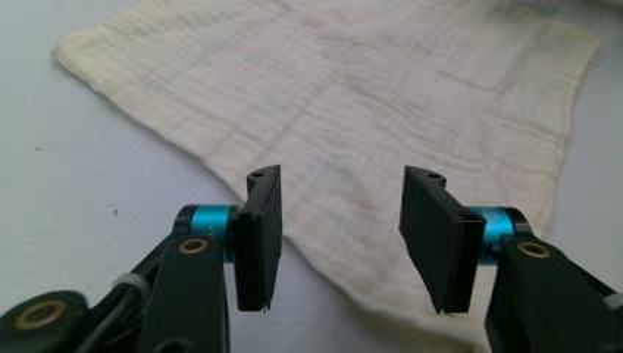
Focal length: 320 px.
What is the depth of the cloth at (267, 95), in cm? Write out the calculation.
Real span ≈ 30.1 cm
Opposite edges: (87, 31), (553, 197)
Span in the image = √((553 - 87)² + (197 - 31)²) = 495 px
Depth = focal length × real span / span in the image = 320 × 30.1 / 495 = 19.5 cm
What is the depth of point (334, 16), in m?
0.249
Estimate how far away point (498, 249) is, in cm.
7.5
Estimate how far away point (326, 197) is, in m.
0.150
